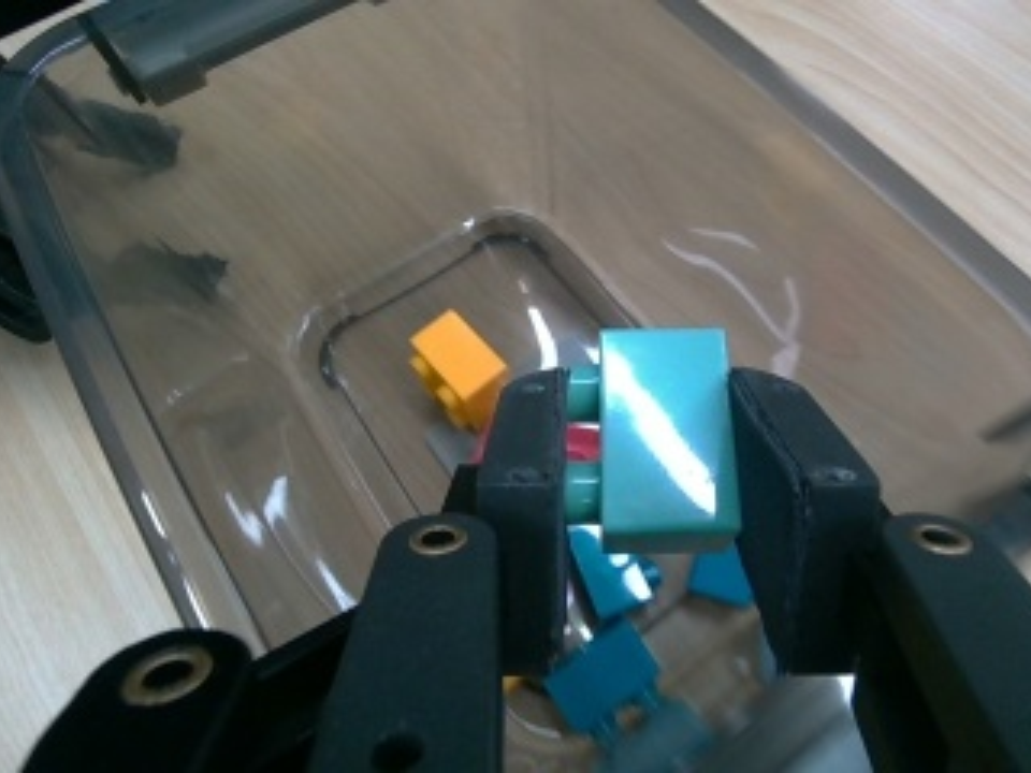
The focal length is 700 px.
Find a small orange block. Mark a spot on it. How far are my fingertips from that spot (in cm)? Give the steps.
Where the fingertips would meet: at (646, 426), depth ≈ 11.2 cm
Small orange block: at (459, 362), depth ≈ 23.7 cm
Forward = object depth - fingertip depth = 23.7 - 11.2 = 12.5 cm
Right of the fingertips ≈ -5.3 cm
Down from the fingertips ≈ -1.4 cm
Straight-line distance = √(forward² + right² + down²) = √(12.5² + (-5.3)² + (-1.4)²) = 13.6 cm
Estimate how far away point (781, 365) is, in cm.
27.3
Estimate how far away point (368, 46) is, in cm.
23.0
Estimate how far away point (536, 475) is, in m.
0.076
